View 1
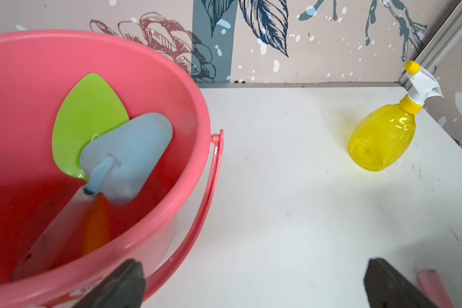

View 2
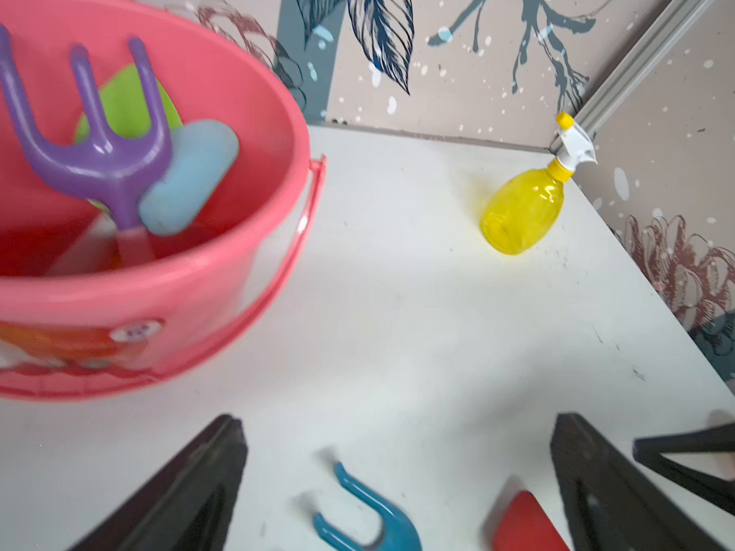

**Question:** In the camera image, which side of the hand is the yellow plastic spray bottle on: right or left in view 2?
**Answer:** right

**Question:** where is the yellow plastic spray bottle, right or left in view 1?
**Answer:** right

